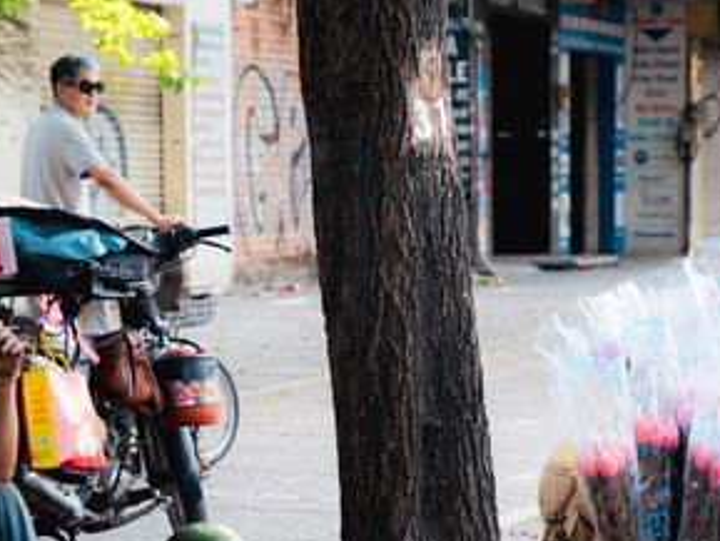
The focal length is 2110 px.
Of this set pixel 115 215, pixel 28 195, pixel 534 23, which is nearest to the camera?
pixel 28 195

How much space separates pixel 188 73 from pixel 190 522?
12.2 meters

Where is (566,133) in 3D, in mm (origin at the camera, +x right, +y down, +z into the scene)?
(2928, -1942, 29812)

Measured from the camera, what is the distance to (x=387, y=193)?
20.9 ft

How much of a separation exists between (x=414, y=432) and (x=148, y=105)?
50.2ft

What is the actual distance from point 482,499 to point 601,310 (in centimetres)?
108

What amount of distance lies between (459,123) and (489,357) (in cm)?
969

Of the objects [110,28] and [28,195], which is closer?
[28,195]

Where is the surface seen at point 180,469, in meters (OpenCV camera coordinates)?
(-0.69, 0.77, 8.15)

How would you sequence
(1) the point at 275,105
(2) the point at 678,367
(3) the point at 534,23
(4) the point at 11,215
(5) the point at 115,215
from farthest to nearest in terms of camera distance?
(3) the point at 534,23 > (1) the point at 275,105 > (5) the point at 115,215 > (4) the point at 11,215 > (2) the point at 678,367

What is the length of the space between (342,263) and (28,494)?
5.28 ft

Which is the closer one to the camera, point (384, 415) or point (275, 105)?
point (384, 415)

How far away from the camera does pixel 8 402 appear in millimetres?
6345

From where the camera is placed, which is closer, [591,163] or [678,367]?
[678,367]

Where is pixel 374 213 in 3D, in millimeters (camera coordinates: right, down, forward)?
(46, -172, 6379)

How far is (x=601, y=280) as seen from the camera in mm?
25827

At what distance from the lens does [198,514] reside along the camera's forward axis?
814 cm

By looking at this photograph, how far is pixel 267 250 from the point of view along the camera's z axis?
23.4 m

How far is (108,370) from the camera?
7.82 metres

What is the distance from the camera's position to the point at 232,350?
664 inches

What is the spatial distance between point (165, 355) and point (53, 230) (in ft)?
2.62

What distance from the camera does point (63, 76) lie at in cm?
898

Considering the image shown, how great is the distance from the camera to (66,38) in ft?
65.4
